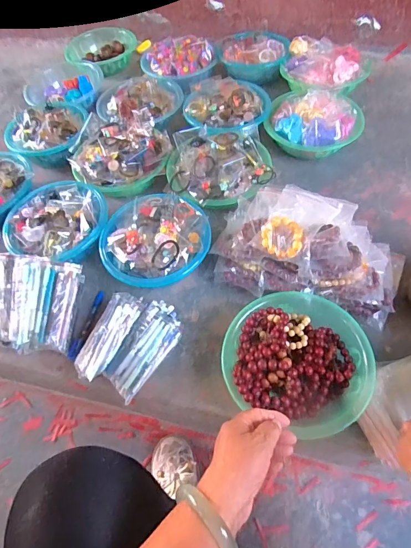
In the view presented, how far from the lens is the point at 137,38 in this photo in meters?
1.30

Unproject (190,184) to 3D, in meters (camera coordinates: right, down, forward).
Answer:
(-0.033, -0.199, 0.817)

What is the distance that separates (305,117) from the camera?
88.7 centimetres

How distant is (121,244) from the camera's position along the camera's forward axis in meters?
0.72

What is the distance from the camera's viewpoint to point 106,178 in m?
0.85

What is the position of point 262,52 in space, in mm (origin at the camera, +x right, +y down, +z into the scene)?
(170, -661, 1098)

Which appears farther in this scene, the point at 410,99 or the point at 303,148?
the point at 410,99

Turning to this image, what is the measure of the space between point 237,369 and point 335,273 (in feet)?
0.80

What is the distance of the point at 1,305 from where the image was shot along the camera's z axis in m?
0.65

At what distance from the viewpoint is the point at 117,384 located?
639 millimetres

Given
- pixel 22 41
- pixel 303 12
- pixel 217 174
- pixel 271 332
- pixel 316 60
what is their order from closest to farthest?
1. pixel 271 332
2. pixel 217 174
3. pixel 316 60
4. pixel 303 12
5. pixel 22 41

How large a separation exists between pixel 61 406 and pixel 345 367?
0.63 m

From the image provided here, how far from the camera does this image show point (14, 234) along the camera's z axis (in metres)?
0.77

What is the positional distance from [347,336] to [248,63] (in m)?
0.88

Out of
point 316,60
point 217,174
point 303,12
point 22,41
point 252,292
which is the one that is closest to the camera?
point 252,292

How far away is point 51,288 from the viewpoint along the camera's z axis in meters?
0.69

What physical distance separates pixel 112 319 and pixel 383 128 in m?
0.86

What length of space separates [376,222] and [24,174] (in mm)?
827

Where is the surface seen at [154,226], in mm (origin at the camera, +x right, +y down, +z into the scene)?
(-106, -98, 762)

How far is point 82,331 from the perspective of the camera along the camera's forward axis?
2.378 ft

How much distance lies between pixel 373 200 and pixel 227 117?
0.41 meters

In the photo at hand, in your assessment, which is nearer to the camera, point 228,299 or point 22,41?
point 228,299

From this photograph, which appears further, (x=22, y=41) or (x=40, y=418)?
(x=22, y=41)
